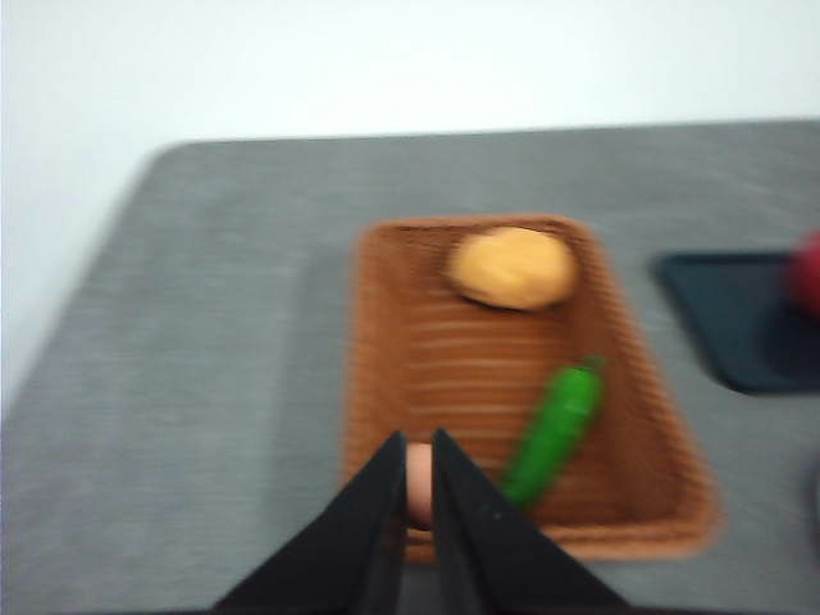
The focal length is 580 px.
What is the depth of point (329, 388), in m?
0.448
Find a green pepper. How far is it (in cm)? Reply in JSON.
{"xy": [565, 409], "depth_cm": 37.7}
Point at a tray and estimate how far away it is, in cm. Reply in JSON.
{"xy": [440, 359], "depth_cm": 45.4}
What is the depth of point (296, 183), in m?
0.684
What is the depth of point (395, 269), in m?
0.500
